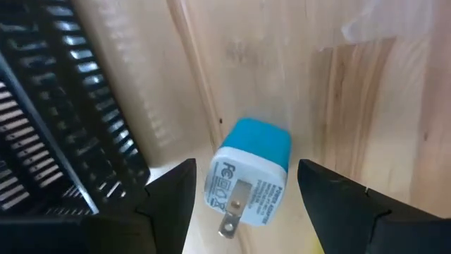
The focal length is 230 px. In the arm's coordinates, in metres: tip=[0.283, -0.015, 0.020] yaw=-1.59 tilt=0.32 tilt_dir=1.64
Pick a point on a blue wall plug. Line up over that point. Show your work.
Blue wall plug: pixel (251, 179)
Spot straight below the gripper: (248, 169)
Offset right in the picture ≈ 0.005 m
Offset up in the picture ≈ 0.006 m (as if seen from straight overhead; perspective puts the point's pixel below the landing spot)
Picture right, in the arm's axes = (cos(yaw), sin(yaw)) = (cos(-1.59), sin(-1.59)) = (-0.019, -1.000)
Picture up, in the arm's axes = (-sin(yaw), cos(yaw)) = (1.000, -0.019)
Move = offset right × picture right + offset up × picture up = 0.005 × (-0.019, -1.000) + 0.006 × (1.000, -0.019) = (0.006, -0.005) m
Target = tip + move = (0.283, -0.015) + (0.006, -0.005) = (0.289, -0.020) m
Length of the move = √(0.006² + (-0.005)²) = 0.008 m
Lined up before the move (within 0.02 m)? 0.008 < 0.02, so yes
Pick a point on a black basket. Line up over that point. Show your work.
Black basket: pixel (48, 121)
Spot straight below the gripper: (248, 169)
Offset right in the picture ≈ -0.077 m
Offset up in the picture ≈ 0.029 m
Picture right, in the arm's axes = (cos(yaw), sin(yaw)) = (cos(-1.59), sin(-1.59)) = (-0.019, -1.000)
Picture up, in the arm's axes = (-sin(yaw), cos(yaw)) = (1.000, -0.019)
Move = offset right × picture right + offset up × picture up = -0.077 × (-0.019, -1.000) + 0.029 × (1.000, -0.019) = (0.030, 0.076) m
Target = tip + move = (0.283, -0.015) + (0.030, 0.076) = (0.313, 0.061) m
Length of the move = √(0.030² + 0.076²) = 0.082 m
Lined up before the move (within 0.02 m)? 0.082 ≥ 0.02, so no
